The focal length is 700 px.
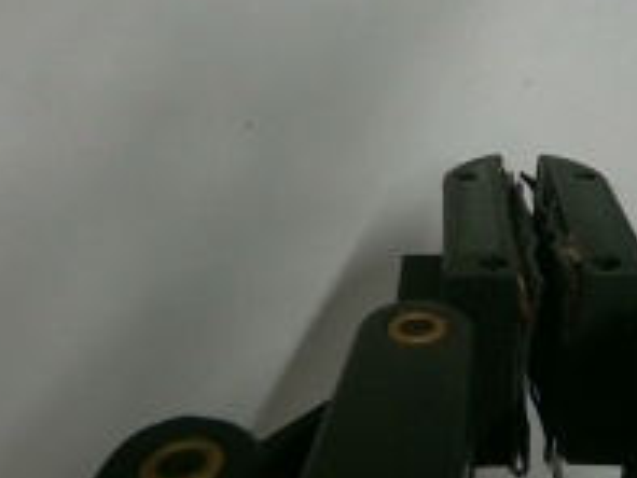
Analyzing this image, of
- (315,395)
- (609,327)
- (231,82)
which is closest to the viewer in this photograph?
(609,327)

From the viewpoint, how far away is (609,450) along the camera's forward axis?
7.6cm

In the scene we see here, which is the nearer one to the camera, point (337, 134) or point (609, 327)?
point (609, 327)

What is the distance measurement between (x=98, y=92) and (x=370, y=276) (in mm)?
56

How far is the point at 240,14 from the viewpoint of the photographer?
131 mm

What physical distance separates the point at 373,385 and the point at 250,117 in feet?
0.233

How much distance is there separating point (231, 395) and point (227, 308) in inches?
0.51

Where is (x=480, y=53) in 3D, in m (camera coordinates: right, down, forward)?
(0.030, -0.035, 0.128)

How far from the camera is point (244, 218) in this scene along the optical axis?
0.116 metres

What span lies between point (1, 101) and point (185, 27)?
0.106ft

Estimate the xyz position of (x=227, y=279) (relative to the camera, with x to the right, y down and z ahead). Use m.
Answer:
(-0.013, 0.006, 0.112)

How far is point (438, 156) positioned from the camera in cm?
12.0

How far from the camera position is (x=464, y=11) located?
132mm

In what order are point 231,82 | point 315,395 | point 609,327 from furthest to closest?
point 231,82 > point 315,395 > point 609,327

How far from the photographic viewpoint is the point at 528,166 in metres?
0.118

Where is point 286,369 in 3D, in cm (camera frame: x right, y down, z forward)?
(-0.4, 1.9, 10.7)

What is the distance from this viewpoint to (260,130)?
4.81 inches

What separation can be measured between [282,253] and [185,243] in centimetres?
1.5

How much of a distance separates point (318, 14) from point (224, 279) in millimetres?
54

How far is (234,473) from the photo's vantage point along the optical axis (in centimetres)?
5.9

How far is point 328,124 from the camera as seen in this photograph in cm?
12.2
